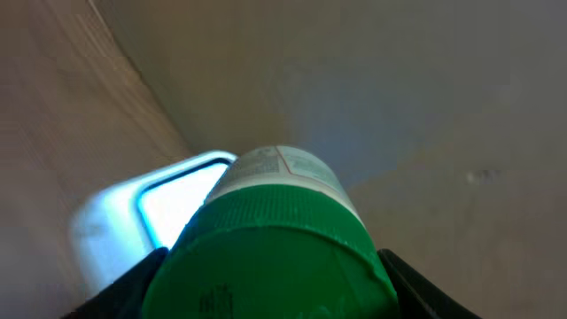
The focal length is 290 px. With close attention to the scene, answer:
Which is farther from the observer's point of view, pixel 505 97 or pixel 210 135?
pixel 210 135

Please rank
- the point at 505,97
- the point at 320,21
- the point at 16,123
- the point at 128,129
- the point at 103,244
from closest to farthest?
the point at 505,97, the point at 103,244, the point at 320,21, the point at 16,123, the point at 128,129

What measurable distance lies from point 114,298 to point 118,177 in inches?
9.09

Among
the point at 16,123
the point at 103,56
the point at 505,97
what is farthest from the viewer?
the point at 103,56

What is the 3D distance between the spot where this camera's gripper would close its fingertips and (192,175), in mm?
141

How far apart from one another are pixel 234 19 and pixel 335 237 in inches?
9.51

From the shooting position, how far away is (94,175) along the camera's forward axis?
250 millimetres

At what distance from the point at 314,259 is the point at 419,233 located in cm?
18.7

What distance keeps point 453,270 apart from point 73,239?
0.939 ft

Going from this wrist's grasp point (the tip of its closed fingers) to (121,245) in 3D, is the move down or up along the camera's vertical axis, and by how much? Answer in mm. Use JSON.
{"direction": "down", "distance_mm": 21}

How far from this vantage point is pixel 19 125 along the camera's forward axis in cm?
23.5

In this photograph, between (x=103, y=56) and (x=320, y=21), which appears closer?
(x=320, y=21)

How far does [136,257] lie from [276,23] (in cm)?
19.9

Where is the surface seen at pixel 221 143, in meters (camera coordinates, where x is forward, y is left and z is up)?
(0.306, 0.064, 0.016)

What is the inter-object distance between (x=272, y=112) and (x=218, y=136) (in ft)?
0.252

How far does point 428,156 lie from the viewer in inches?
7.75

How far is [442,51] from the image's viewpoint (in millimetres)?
175

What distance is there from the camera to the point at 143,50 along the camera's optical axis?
0.336 meters

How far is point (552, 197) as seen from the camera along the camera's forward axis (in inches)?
6.55

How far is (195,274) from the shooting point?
2.40 inches

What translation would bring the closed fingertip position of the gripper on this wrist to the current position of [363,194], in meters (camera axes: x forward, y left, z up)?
(0.137, -0.067, 0.006)

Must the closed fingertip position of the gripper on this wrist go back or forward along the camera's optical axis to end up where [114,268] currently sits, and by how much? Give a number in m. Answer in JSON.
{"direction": "forward", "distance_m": 0.087}

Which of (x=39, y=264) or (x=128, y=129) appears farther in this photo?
(x=128, y=129)

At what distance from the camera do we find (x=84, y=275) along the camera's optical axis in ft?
0.691

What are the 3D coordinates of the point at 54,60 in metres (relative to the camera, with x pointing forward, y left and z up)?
(0.283, 0.225, 0.097)

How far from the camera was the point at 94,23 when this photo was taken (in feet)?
1.109

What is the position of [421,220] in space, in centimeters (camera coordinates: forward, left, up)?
(21.2, -10.4, -4.6)
